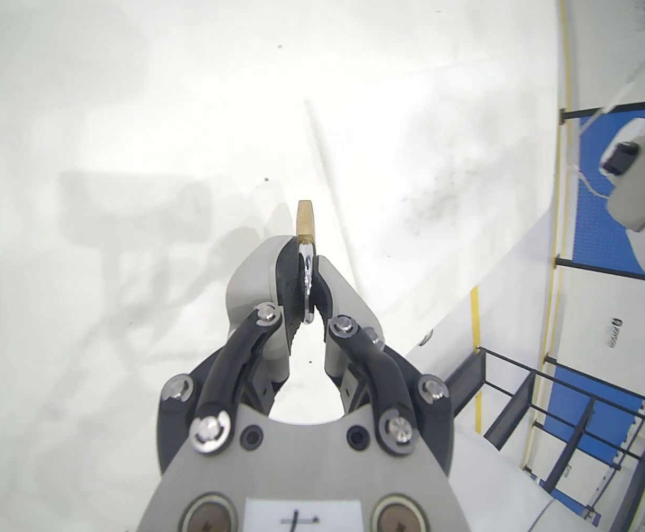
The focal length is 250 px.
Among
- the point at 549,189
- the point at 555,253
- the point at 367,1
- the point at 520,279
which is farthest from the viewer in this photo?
the point at 555,253

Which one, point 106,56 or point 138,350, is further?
point 138,350

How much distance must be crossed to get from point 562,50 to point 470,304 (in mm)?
2226

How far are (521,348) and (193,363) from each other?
11.580 feet

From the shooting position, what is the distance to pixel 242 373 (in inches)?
2.96

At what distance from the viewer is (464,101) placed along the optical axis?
0.261m

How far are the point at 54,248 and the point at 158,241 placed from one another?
4.7 centimetres

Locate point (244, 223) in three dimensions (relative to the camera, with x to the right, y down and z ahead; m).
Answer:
(-0.051, -0.028, 0.164)

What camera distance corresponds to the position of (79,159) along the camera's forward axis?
0.358 feet

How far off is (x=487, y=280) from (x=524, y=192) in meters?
1.772

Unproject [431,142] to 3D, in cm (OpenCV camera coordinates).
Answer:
(10.5, -11.9, 24.4)

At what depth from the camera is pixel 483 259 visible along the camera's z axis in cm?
37.4

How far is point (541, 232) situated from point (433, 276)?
9.168ft

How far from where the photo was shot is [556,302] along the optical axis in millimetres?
2947

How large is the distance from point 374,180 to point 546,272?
3.386 metres

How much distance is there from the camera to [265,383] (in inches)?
3.58

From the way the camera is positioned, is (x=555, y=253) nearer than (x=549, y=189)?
No

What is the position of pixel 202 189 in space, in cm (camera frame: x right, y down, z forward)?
(-7.1, -4.5, 14.4)

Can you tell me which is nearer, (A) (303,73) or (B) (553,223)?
(A) (303,73)

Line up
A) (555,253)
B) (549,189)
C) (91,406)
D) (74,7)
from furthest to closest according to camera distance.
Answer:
(555,253) > (549,189) > (91,406) > (74,7)

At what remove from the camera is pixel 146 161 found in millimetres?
125

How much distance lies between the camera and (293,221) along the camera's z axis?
184mm

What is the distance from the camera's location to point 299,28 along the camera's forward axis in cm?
15.2
